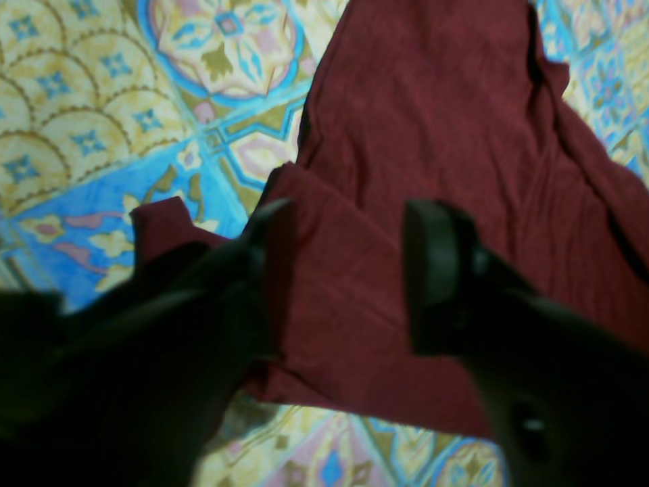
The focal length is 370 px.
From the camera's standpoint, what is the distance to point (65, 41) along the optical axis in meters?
0.185

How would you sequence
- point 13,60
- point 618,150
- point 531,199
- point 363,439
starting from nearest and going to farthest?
point 13,60 → point 363,439 → point 531,199 → point 618,150

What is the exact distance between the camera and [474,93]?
27.8cm

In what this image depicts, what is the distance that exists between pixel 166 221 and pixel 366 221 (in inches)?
4.51

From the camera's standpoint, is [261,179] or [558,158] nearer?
[261,179]

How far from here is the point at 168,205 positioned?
196 millimetres

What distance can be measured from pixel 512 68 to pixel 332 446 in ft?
1.055

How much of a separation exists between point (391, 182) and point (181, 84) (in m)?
0.135

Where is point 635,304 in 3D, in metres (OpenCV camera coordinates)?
(0.335, 0.065, 0.360)

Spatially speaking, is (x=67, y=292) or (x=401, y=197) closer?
(x=67, y=292)

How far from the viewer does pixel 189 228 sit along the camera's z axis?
0.199 meters

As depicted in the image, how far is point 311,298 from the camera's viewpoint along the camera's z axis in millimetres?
219

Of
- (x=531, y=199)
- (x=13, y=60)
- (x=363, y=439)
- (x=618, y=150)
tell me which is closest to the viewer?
(x=13, y=60)

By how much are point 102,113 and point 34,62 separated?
0.033 meters

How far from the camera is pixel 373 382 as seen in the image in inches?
9.27

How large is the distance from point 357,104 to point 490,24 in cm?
15.7

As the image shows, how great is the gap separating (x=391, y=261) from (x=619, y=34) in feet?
1.310

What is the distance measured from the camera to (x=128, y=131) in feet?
0.631

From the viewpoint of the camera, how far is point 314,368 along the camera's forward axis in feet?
0.722

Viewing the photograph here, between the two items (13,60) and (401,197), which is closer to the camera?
(13,60)

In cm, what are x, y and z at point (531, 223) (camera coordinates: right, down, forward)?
(18.0, -1.7, 30.2)

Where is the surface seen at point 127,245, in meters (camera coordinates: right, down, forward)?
(-0.095, 0.001, 0.189)

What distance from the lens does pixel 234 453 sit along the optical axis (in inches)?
7.95
